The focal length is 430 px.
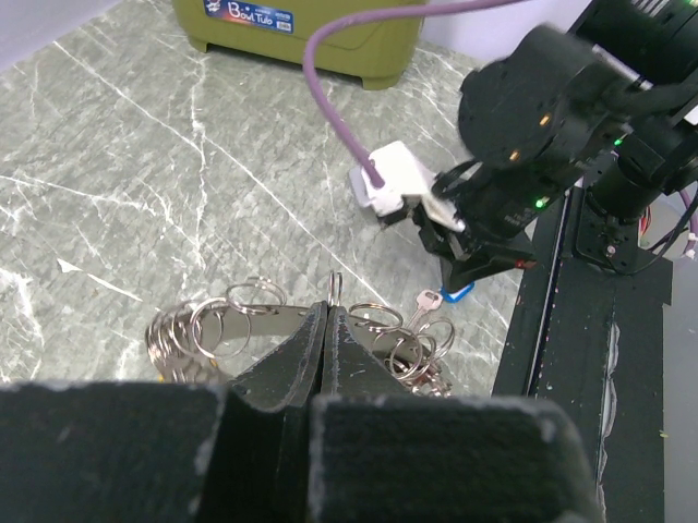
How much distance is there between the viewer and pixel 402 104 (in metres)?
0.60

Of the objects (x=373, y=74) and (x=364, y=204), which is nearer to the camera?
(x=364, y=204)

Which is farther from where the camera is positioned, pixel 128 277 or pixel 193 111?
pixel 193 111

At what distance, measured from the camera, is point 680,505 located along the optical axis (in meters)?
0.35

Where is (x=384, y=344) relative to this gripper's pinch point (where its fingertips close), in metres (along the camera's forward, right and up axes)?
(0.237, 0.039, -0.055)

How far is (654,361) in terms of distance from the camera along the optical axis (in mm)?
419

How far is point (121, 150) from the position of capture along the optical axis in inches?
19.71

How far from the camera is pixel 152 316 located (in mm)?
394

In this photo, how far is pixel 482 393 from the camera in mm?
388

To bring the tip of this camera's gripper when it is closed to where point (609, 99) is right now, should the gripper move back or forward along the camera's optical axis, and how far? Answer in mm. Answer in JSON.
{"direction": "forward", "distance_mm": 72}

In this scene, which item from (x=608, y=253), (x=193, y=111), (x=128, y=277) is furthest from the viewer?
(x=193, y=111)

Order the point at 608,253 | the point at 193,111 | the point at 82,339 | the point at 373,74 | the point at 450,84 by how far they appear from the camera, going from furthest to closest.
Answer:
1. the point at 450,84
2. the point at 373,74
3. the point at 193,111
4. the point at 608,253
5. the point at 82,339

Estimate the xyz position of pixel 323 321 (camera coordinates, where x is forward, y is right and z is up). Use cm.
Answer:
(12.4, -0.7, -1.7)

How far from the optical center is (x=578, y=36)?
260 mm

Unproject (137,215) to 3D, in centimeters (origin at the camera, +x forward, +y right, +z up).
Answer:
(45.4, -22.4, 5.2)

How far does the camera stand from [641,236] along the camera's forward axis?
0.51 meters

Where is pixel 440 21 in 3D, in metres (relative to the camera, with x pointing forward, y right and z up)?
(0.723, 0.158, 0.415)

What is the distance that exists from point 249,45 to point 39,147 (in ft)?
0.96

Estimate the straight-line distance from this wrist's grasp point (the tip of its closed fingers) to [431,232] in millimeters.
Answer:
185

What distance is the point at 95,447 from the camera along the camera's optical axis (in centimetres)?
3.1

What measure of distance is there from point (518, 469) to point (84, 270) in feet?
1.53

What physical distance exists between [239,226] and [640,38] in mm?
369

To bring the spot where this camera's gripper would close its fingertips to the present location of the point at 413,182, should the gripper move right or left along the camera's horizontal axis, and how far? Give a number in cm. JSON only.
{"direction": "right", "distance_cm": 5.0}

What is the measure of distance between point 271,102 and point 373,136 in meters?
0.15

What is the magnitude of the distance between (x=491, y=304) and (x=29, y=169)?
525 mm

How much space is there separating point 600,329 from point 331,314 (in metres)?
0.40

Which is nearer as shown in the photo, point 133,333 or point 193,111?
point 133,333
